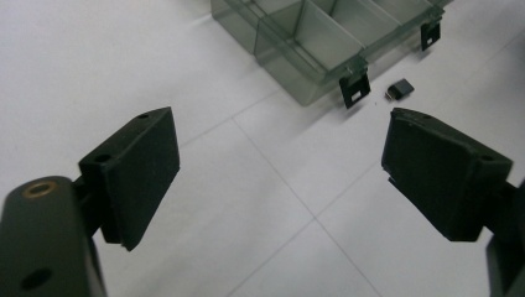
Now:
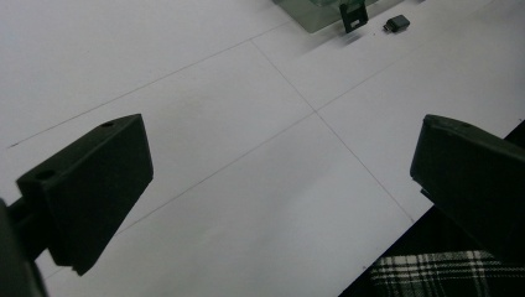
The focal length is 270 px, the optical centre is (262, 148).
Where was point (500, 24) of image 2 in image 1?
[504, 84]
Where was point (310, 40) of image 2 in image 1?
[304, 115]
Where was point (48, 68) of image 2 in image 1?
out of view
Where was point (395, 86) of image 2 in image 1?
hidden
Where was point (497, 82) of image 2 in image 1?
[510, 158]
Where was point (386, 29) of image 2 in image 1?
[389, 96]
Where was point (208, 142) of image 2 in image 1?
[181, 278]
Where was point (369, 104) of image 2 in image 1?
[377, 200]
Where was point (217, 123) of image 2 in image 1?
[192, 246]
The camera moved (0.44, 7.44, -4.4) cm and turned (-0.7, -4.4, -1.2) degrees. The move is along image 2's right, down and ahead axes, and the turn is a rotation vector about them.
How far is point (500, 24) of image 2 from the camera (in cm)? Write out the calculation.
Match in image 1: (504, 84)
Lens distortion: small
Without the rotation = (504, 84) rotated by (0.7, 4.4, 1.2) degrees = (547, 81)
Disparity in y = 81 - 24 = 57 px
Pixels from centre = 81 - 148 = -67 px
Depth = (focal length · move down - pixels from centre · move ahead) / disparity = (270 · 7.44 - (-67) · (-4.4)) / 57 = (2008.8 - 294.8) / 57 = 1714 / 57 = 30.1 cm
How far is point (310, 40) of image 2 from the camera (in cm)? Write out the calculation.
Match in image 1: (304, 115)
Lens distortion: small
Without the rotation = (304, 115) rotated by (0.7, 4.4, 1.2) degrees = (326, 112)
Disparity in y = 112 - 40 = 72 px
Pixels from centre = 112 - 148 = -36 px
Depth = (focal length · move down - pixels from centre · move ahead) / disparity = (270 · 7.44 - (-36) · (-4.4)) / 72 = (2008.8 - 158.4) / 72 = 1850.4 / 72 = 25.7 cm
